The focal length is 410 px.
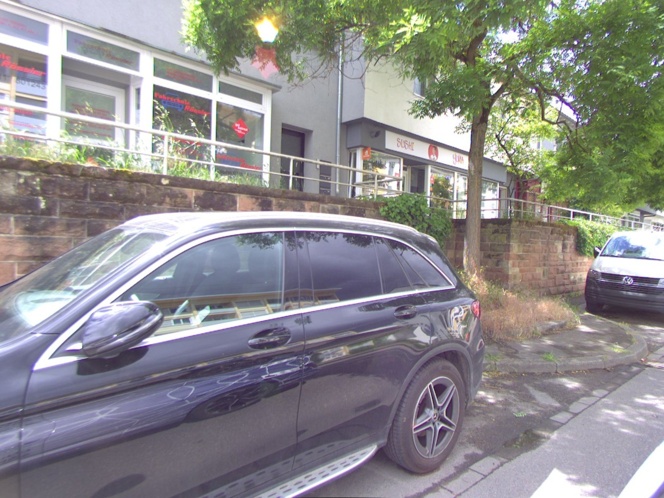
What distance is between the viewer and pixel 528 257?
936cm

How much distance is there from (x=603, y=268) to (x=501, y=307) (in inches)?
161

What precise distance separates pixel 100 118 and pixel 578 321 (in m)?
7.72

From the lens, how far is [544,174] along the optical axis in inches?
396

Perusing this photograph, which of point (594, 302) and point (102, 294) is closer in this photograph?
point (102, 294)

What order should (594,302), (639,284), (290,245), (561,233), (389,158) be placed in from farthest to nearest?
(389,158), (561,233), (594,302), (639,284), (290,245)

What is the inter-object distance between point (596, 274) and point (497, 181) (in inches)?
335

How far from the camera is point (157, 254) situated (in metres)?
1.76

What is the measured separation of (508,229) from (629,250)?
10.1ft

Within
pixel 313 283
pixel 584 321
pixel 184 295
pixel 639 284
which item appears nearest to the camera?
pixel 184 295

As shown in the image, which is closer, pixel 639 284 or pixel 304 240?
pixel 304 240

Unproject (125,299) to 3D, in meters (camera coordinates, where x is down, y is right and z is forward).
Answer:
(0.35, -1.47, 2.97)

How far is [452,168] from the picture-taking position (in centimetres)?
1451

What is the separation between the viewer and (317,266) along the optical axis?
224 centimetres

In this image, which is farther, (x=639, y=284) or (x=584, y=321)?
(x=639, y=284)

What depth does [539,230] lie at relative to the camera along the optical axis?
9.65m

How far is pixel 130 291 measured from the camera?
9.92 ft

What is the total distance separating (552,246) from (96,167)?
32.8 feet

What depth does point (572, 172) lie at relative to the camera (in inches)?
204

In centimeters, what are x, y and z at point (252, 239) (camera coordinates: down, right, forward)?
(-5, -42, 217)

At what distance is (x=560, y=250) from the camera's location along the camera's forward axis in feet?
34.4

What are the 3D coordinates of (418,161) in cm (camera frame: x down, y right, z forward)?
(-276, 284, 1339)

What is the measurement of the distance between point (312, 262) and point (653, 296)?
897cm
